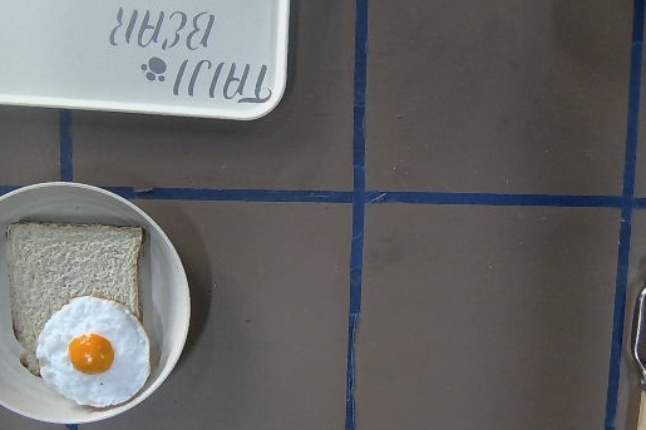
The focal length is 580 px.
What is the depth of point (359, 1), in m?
0.486
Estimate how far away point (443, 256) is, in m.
0.512
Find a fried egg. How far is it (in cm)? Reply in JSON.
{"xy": [92, 351], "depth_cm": 47.2}
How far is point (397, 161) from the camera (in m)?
0.501
